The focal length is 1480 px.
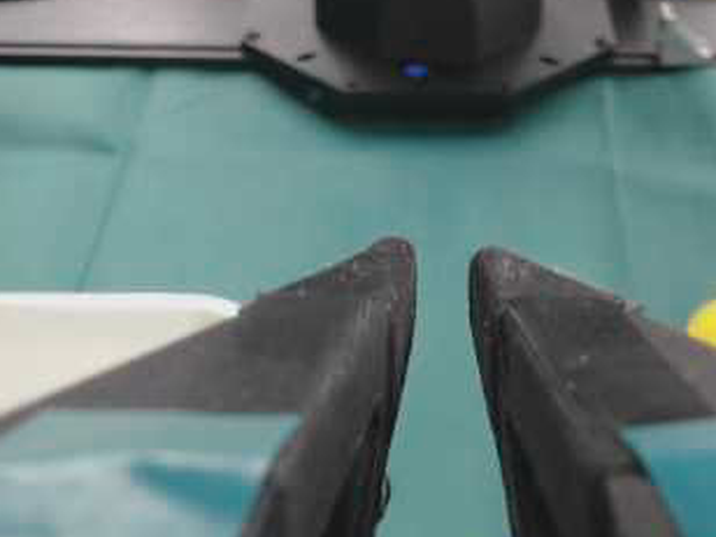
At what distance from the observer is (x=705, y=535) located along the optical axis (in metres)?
0.082

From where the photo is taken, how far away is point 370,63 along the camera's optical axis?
0.809 meters

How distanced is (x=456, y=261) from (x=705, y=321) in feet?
0.408

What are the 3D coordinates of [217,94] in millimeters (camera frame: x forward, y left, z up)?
(815, 77, 96)

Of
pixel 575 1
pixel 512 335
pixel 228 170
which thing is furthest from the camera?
pixel 575 1

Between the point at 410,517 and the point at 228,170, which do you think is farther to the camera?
the point at 228,170

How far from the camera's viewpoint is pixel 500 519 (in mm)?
531

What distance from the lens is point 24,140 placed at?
2.541 ft

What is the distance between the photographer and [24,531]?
0.270ft

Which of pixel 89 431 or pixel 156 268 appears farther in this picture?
pixel 156 268

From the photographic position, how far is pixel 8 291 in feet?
2.158

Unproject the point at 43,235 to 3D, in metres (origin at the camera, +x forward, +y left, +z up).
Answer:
(0.696, 0.147, 0.015)

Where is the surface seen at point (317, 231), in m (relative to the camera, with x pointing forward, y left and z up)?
(0.698, 0.019, 0.018)

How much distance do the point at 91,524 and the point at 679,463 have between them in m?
0.035

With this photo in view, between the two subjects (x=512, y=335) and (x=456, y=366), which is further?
(x=456, y=366)

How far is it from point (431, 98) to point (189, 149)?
13.1 cm

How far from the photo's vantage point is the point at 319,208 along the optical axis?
0.715m

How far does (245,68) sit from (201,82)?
1.14 inches

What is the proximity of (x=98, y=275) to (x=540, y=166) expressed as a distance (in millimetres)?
231

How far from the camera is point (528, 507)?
0.136m

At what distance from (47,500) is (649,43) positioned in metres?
0.819

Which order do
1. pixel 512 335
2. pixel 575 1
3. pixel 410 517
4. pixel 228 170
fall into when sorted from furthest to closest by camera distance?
pixel 575 1 > pixel 228 170 > pixel 410 517 > pixel 512 335

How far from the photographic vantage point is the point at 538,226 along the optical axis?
70.0cm
